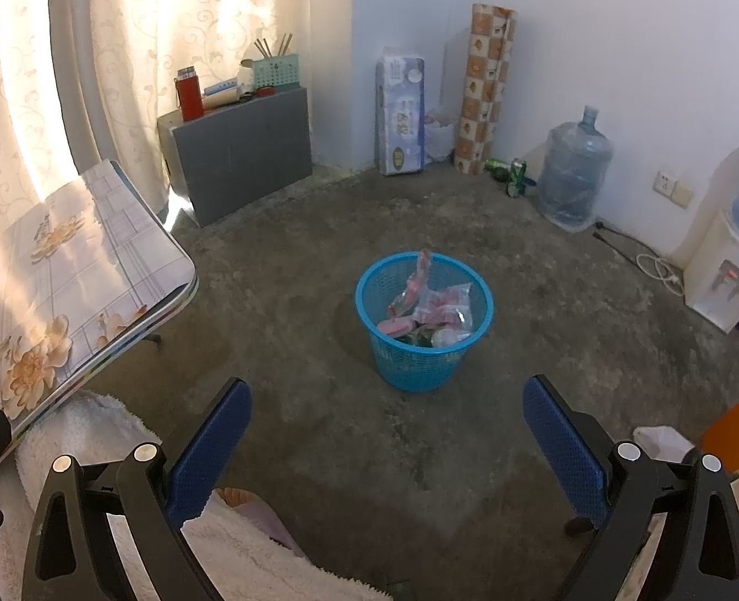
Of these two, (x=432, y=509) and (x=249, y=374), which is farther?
(x=249, y=374)

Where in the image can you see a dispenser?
(726,279)

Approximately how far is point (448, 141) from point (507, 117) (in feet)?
0.924

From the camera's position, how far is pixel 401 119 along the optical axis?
3.725 feet

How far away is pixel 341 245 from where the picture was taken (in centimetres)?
95.1

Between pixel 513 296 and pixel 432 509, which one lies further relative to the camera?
pixel 513 296

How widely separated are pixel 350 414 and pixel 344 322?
222mm

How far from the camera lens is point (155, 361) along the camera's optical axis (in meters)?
0.670

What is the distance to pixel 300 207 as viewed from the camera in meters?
1.105

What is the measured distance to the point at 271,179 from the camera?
1.153 m

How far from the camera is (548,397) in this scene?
0.289 ft

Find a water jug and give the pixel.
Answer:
(571, 179)

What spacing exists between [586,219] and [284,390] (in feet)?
3.706

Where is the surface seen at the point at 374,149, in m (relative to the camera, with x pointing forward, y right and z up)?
(1.297, 0.015, 0.616)

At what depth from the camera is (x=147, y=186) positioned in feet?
3.158

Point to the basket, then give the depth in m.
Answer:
(422, 361), 0.510 m

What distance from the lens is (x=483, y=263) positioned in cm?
88.9

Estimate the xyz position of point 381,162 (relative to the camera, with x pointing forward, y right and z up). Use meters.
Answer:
(1.258, 0.042, 0.539)

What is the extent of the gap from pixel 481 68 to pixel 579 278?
2.778ft

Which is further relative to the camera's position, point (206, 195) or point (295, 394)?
point (206, 195)
